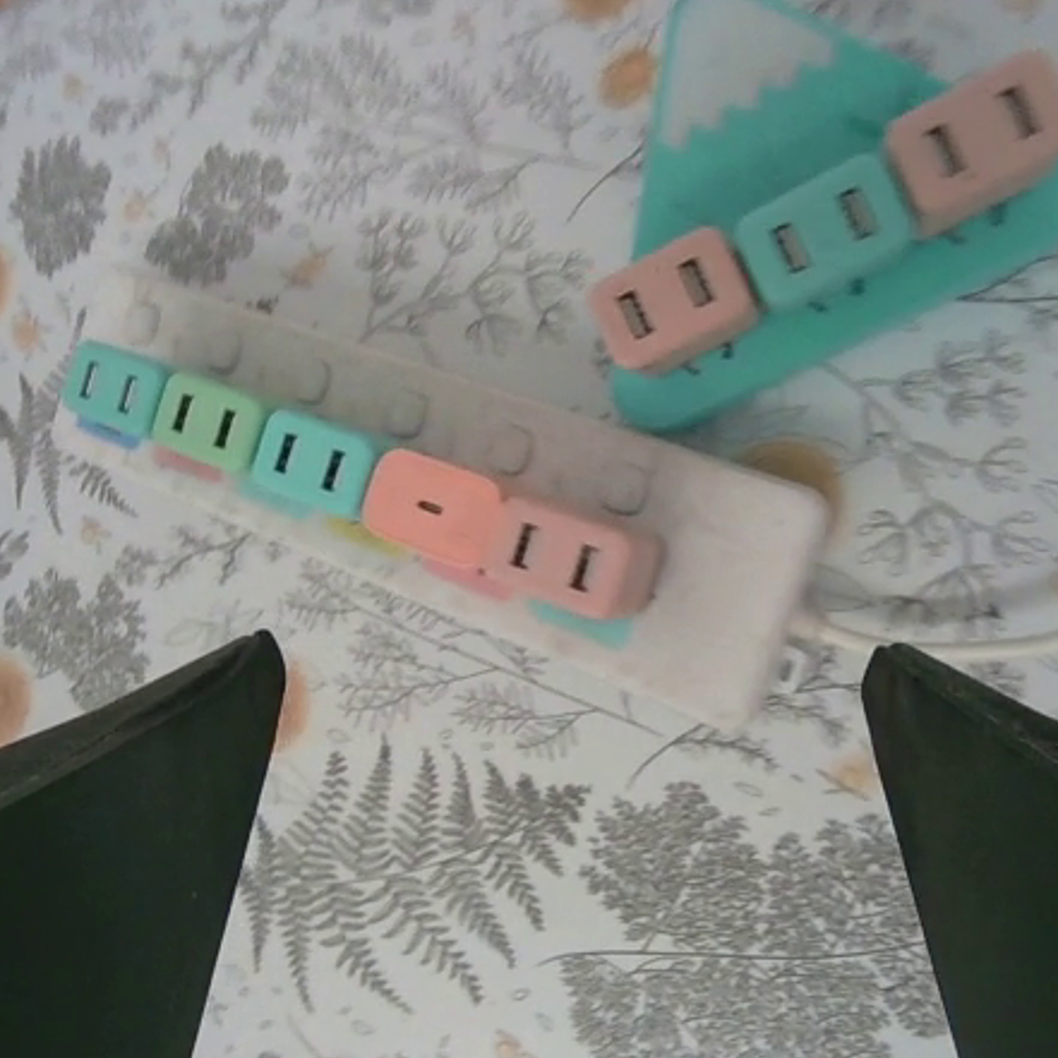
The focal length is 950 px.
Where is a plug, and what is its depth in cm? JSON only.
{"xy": [675, 303], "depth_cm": 24.7}
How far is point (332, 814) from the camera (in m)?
0.364
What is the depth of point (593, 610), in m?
0.254
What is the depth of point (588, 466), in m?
0.305
